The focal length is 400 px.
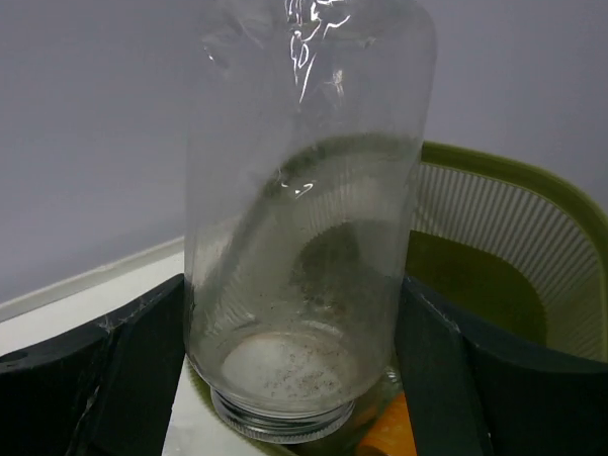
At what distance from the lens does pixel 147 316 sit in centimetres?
10.6

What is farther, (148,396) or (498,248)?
(498,248)

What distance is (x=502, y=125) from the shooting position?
0.447 meters

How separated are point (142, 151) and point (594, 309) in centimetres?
51.9

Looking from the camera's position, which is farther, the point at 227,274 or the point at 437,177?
the point at 437,177

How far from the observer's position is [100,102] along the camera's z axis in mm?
471

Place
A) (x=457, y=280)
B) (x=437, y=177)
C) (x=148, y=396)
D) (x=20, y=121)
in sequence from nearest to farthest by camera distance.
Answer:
(x=148, y=396) < (x=437, y=177) < (x=457, y=280) < (x=20, y=121)

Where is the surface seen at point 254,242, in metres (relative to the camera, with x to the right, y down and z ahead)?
(-0.023, 0.007, 0.184)

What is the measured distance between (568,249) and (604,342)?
0.248 feet

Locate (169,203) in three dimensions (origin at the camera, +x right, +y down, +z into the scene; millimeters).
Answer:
(-209, -38, 623)

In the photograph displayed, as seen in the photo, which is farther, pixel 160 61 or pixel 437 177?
pixel 160 61

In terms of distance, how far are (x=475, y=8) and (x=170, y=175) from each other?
439 millimetres

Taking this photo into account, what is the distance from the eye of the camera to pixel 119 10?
41.1cm

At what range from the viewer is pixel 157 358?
4.45 inches

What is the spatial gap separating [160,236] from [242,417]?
56.0cm

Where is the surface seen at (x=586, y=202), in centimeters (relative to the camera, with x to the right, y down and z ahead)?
(18.9, -1.7, 26.5)

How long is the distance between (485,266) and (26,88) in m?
0.506

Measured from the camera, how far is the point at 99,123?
48.9cm

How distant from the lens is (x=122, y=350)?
92 mm

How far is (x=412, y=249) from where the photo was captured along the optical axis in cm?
39.5

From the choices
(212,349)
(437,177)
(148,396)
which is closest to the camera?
(148,396)

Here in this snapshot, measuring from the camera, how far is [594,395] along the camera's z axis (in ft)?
0.151

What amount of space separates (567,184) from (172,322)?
0.275 meters
